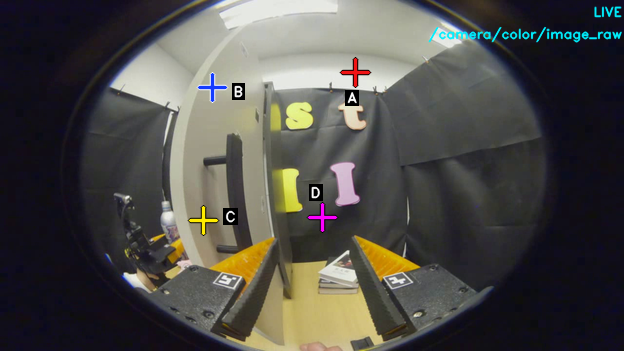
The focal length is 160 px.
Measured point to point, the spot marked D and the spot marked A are 52.9 in apart.
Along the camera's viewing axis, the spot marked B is 4.6 in out.
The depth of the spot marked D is 36.9 in.
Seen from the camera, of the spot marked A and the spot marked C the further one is the spot marked A.
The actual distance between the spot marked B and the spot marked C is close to 6.1 in.
